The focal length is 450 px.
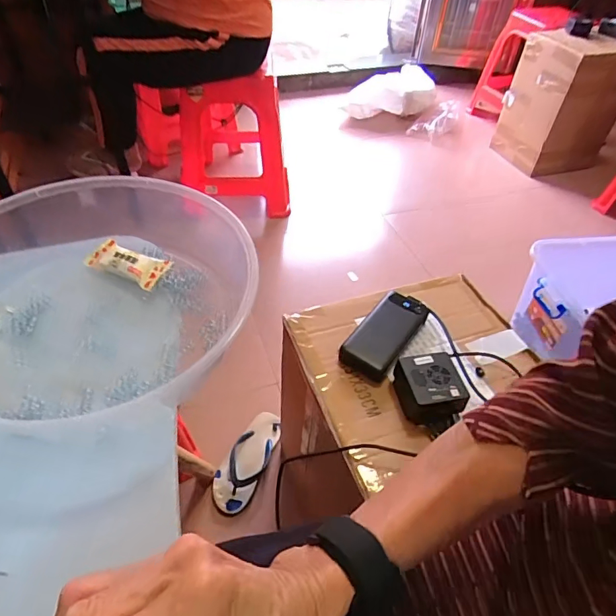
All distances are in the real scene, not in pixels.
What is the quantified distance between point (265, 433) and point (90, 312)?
29.89 inches

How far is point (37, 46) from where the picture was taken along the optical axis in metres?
1.41

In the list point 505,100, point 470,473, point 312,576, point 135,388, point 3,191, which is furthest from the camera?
point 505,100

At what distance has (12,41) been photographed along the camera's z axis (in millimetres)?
1437

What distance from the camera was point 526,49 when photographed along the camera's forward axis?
1976mm

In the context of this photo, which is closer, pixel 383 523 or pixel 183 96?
pixel 383 523

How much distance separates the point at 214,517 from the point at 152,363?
2.321ft

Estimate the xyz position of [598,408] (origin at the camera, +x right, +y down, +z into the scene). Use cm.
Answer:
(17.8, 6.1, 27.6)

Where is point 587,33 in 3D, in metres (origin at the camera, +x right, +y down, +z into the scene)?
(1.203, -1.183, 1.947)

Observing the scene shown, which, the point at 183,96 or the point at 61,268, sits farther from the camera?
the point at 183,96

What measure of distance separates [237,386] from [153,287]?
79.1 centimetres

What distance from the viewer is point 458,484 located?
0.28m

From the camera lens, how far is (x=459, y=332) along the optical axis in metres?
0.71

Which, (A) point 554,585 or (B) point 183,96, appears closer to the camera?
(A) point 554,585

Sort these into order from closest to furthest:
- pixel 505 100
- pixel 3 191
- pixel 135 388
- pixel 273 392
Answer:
pixel 135 388 → pixel 273 392 → pixel 3 191 → pixel 505 100

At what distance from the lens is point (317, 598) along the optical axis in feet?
0.74

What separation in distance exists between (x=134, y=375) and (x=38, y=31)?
1.49m

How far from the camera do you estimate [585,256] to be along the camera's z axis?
124.6 cm

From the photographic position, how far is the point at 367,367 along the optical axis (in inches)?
25.15

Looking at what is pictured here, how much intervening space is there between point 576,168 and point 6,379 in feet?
8.68

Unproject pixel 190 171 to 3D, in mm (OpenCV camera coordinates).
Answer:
(-442, -512, 1695)

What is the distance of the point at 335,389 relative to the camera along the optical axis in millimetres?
622

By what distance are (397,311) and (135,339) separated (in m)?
0.44
